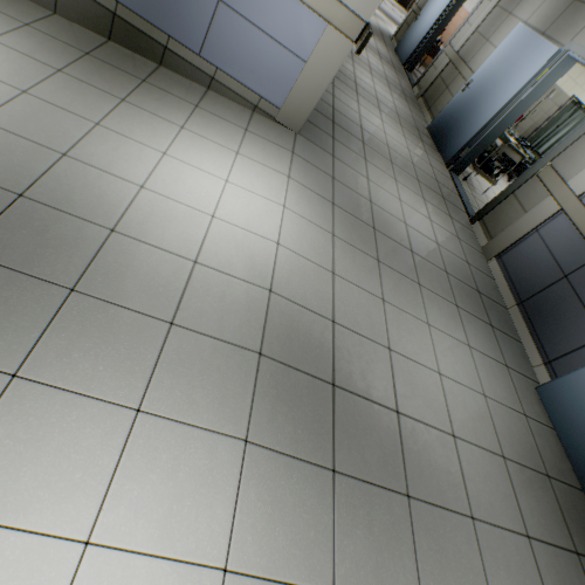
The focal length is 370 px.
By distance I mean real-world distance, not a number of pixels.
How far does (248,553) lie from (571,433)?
3042mm

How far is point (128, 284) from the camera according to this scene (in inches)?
77.4

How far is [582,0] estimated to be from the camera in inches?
230

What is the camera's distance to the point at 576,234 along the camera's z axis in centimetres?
419

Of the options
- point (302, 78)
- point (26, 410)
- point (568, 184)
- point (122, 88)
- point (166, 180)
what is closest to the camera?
point (26, 410)

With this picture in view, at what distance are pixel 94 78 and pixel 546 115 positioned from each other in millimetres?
10287

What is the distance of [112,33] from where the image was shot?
363 centimetres

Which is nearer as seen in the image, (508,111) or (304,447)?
(304,447)

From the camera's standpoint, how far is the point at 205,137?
3290mm

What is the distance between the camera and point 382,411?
2315 mm

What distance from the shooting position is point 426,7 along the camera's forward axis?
11.2 meters

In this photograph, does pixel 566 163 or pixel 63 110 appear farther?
pixel 566 163

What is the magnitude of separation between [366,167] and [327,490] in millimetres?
3927

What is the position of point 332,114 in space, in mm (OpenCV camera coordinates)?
(534, -2424, 5262)

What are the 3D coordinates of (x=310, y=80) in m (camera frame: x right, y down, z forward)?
(0.17, -2.09, 3.82)

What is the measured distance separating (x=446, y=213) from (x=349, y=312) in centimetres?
337

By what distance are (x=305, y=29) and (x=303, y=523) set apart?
12.9ft

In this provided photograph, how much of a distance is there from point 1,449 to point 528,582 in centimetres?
277

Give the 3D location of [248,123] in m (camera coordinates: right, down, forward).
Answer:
(-0.45, -1.69, 3.83)

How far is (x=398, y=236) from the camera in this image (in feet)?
13.2

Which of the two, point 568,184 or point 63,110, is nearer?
point 63,110

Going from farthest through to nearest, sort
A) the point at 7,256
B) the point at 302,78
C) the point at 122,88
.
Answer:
the point at 302,78, the point at 122,88, the point at 7,256

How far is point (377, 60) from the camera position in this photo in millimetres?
9691
